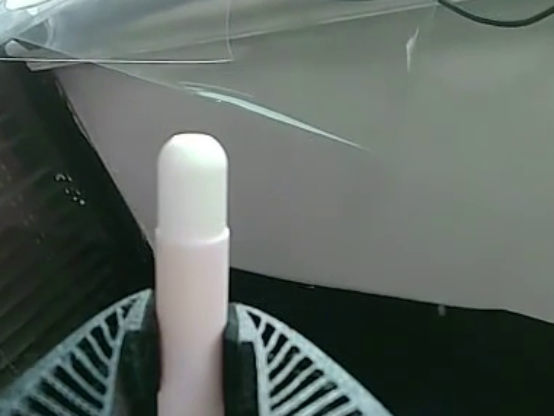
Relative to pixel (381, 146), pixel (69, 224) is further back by 22.2 cm.
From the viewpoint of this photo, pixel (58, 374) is 10.5 cm away.
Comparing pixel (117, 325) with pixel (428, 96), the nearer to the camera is pixel (117, 325).
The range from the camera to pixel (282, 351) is 11.6 cm.
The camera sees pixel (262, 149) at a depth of 52.7 cm.
